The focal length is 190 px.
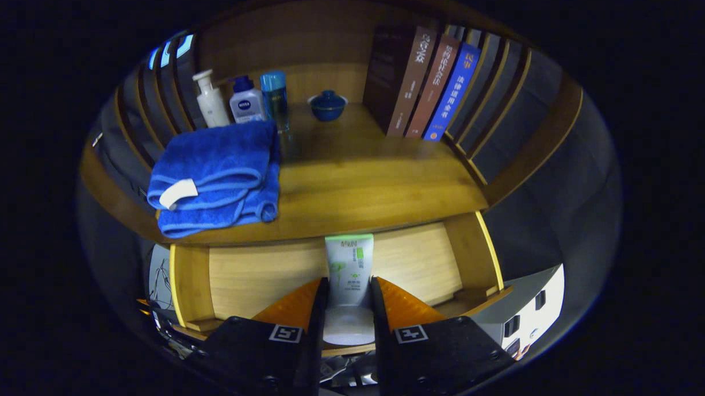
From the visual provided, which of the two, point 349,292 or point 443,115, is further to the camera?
point 443,115

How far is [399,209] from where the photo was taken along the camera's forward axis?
24.6 centimetres

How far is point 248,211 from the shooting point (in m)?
0.190

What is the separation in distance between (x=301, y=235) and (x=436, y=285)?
27.1 cm

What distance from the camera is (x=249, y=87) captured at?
0.226m

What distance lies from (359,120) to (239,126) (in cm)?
23.2

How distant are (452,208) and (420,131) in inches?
7.11

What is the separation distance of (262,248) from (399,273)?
0.249 m

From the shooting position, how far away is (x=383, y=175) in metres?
0.277

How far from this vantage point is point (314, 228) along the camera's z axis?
0.715ft

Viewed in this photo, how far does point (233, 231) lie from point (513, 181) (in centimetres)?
39.6

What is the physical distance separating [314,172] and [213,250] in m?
0.262

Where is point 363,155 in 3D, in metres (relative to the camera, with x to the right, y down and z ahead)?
(0.017, -0.079, 0.297)

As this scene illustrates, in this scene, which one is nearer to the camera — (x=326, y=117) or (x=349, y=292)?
(x=349, y=292)

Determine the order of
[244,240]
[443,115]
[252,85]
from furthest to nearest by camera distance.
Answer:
[443,115]
[252,85]
[244,240]

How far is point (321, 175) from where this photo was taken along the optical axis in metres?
0.265

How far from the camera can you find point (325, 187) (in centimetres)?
25.4

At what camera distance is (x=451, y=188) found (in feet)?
0.910

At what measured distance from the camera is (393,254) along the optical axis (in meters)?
0.322

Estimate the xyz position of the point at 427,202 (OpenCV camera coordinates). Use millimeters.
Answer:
(108, 7, 257)

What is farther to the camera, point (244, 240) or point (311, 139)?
point (311, 139)

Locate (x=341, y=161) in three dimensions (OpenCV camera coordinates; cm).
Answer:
(-1.6, -6.4, 28.4)

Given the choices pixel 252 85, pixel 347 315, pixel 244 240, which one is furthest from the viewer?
pixel 252 85
